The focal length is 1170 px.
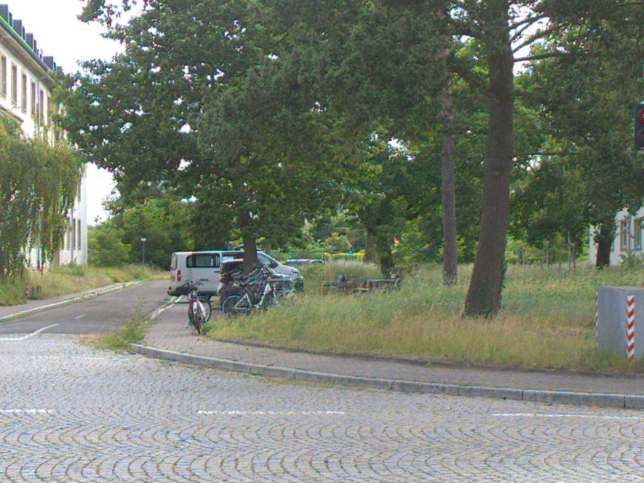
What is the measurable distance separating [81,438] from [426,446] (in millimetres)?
2893

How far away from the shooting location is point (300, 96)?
18968 millimetres

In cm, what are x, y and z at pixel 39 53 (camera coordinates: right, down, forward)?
(-1814, -1150, 7471)

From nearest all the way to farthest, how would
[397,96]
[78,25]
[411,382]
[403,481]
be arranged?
[403,481]
[411,382]
[397,96]
[78,25]

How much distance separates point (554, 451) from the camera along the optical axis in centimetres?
922

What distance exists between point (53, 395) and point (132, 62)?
24.3 metres

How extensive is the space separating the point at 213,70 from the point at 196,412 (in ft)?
75.8

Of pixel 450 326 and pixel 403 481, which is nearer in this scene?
pixel 403 481

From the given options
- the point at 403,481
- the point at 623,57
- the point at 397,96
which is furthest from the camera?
the point at 623,57

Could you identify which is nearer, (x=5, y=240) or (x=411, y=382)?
(x=411, y=382)

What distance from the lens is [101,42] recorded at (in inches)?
1542

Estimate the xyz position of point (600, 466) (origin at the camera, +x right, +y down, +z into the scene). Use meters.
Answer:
(2.01, 1.55, 8.60)

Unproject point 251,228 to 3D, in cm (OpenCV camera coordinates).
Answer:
(-216, -38, 3568)

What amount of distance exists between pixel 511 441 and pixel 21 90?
56.6 metres

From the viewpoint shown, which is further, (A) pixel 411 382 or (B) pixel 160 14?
(B) pixel 160 14

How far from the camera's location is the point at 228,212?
3597cm

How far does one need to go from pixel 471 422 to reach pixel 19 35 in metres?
59.9

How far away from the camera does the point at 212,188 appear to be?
39.7m

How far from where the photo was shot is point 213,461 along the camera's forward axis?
28.6 ft

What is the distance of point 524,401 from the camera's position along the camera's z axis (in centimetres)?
1365

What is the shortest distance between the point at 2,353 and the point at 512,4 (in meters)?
10.6

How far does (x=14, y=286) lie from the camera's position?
134 feet

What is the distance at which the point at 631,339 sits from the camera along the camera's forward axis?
15.5 meters
